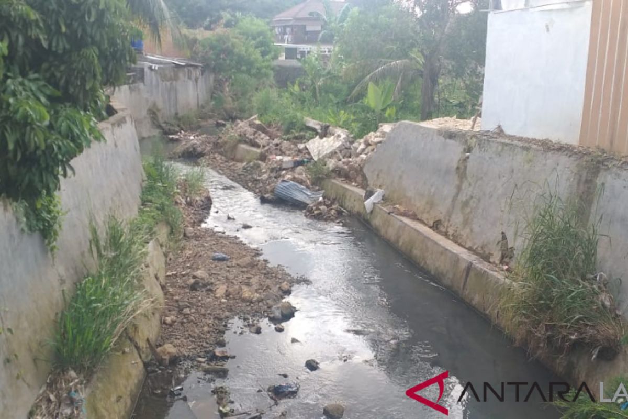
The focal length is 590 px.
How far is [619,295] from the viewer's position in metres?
4.98

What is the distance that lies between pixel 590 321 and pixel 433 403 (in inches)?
59.0

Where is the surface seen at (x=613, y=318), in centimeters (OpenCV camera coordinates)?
(246, 90, 484)

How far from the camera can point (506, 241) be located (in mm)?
6922

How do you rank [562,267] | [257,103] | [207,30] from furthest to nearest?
1. [207,30]
2. [257,103]
3. [562,267]

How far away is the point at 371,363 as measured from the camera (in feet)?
19.3

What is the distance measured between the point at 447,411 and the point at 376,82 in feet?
41.3

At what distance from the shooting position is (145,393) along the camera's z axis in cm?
507

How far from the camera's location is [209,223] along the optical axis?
35.5 feet

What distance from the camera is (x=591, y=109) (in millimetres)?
6586

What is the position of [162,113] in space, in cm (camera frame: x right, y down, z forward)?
(-590, -374, 2292)

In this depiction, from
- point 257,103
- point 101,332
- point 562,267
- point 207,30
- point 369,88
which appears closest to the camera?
point 101,332

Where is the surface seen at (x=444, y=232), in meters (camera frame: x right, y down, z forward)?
(1.88, 0.34, 8.48)

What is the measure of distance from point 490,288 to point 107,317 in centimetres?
414

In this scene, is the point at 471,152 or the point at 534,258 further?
the point at 471,152

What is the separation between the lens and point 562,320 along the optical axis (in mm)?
5035

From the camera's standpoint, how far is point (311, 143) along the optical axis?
14.7 m

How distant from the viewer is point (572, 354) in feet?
16.8

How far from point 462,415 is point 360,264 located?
4.03 meters

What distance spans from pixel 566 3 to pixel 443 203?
315 centimetres

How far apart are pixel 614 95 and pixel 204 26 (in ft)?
108

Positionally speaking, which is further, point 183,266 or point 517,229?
point 183,266

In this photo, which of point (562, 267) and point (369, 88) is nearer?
point (562, 267)
